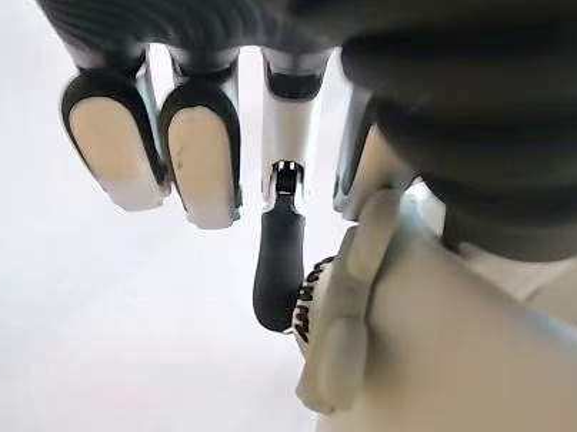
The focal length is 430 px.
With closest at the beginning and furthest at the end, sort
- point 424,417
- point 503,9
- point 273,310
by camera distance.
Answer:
point 503,9
point 424,417
point 273,310

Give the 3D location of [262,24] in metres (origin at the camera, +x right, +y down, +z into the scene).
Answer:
(-0.005, -0.031, 0.074)

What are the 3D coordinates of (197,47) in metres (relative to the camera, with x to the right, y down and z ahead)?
(-0.016, -0.030, 0.079)

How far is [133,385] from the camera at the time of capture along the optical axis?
6.54 inches

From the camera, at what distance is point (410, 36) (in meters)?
0.051

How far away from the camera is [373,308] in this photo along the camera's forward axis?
0.081 metres

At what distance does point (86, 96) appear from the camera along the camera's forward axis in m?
0.083

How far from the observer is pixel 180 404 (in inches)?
6.80

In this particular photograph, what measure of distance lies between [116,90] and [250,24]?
3.0 cm

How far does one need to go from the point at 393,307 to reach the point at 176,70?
6.5cm

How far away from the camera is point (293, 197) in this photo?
127 mm

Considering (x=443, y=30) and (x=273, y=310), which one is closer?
(x=443, y=30)

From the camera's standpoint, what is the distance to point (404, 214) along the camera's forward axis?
0.083 m

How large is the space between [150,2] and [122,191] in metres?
0.049

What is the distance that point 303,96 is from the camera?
11.5 centimetres

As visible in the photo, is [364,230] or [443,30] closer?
[443,30]

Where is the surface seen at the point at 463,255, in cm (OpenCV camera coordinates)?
(2.7, 0.7, 7.1)

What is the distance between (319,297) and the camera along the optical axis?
94mm

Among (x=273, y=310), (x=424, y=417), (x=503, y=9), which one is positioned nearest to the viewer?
(x=503, y=9)

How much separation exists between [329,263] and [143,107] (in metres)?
0.052

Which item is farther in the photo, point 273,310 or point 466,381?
point 273,310

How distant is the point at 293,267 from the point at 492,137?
69mm

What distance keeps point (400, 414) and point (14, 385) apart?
0.471 feet
